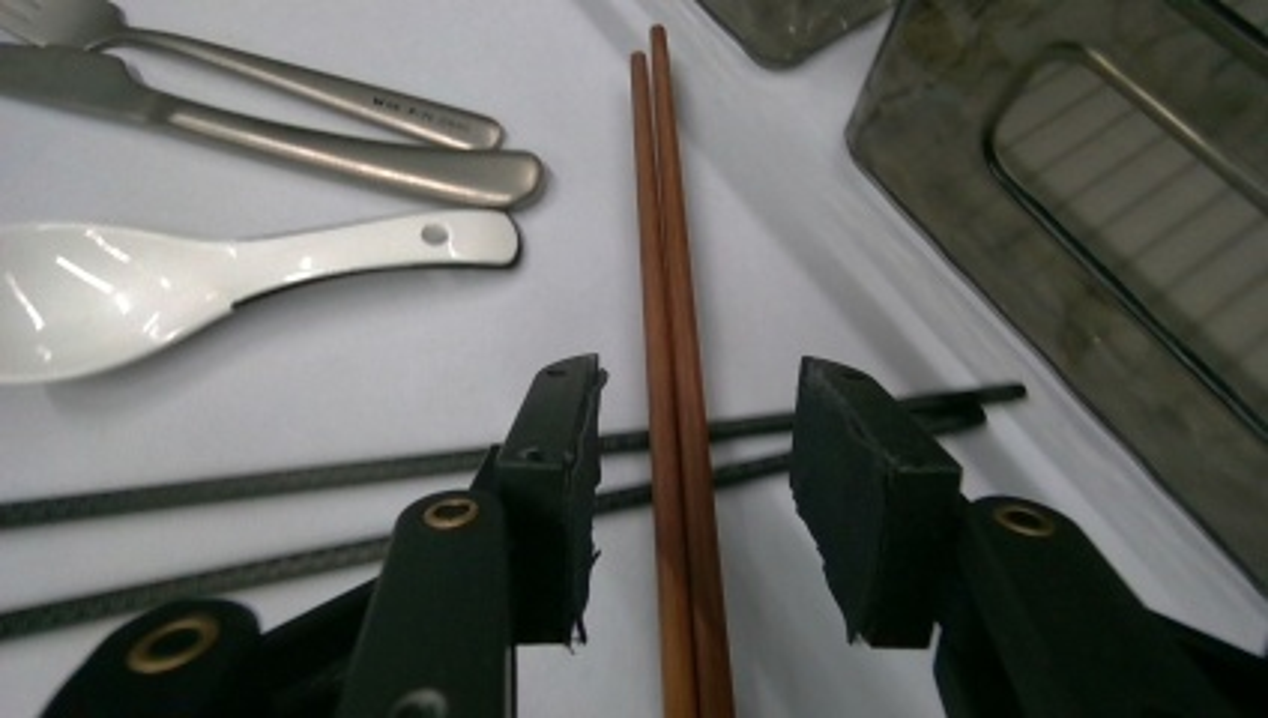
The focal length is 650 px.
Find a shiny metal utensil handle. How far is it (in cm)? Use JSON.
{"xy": [429, 121], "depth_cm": 17.9}
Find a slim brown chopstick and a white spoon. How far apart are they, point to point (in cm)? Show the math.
Slim brown chopstick: pixel (674, 378), depth ~ 14.8 cm
White spoon: pixel (112, 291), depth ~ 15.5 cm
Gap in the image plane ~ 13.6 cm
Depth gap = 15.5 - 14.8 = 0.7 cm
Straight-line distance = sqrt(gap in the image plane**2 + depth gap**2) = sqrt(13.6**2 + 0.7**2) = 13.6 cm
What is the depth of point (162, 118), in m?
0.18
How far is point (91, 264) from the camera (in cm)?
15.7
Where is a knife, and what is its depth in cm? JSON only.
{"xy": [76, 82], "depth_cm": 19.0}
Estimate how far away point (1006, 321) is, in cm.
15.6
